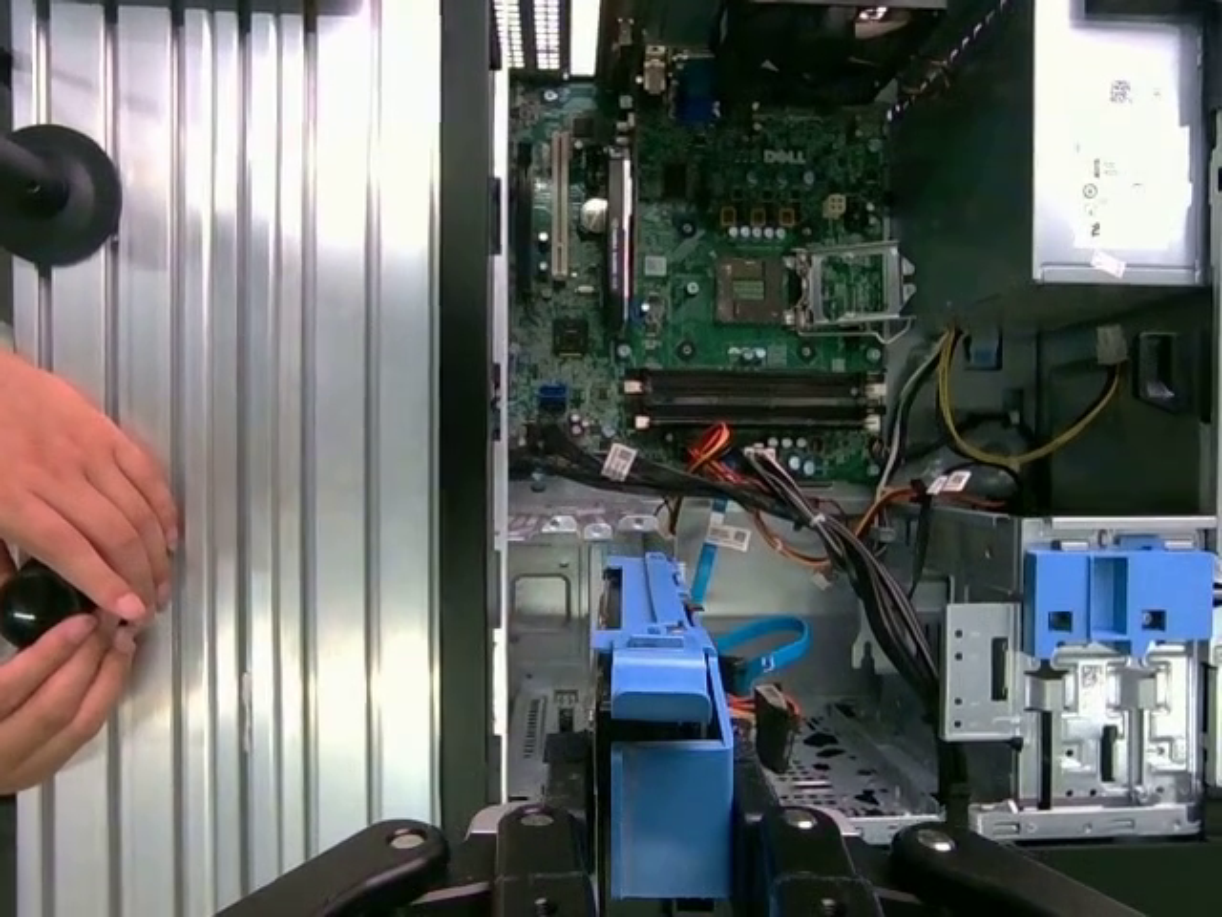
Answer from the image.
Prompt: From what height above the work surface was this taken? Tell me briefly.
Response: The camera is at 47.8 centimeters.

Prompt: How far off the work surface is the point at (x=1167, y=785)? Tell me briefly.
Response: It's 15.3 centimeters up.

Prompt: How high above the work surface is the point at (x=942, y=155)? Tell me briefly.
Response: It's 7.0 centimeters up.

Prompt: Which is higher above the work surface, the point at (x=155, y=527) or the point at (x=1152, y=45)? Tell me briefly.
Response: It's the point at (x=1152, y=45).

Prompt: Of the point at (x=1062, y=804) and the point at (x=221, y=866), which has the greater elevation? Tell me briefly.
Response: It's the point at (x=1062, y=804).

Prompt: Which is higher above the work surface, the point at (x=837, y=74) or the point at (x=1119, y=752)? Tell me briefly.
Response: It's the point at (x=1119, y=752).

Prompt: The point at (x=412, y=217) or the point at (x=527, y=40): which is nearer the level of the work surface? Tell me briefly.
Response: The point at (x=412, y=217) is lower.

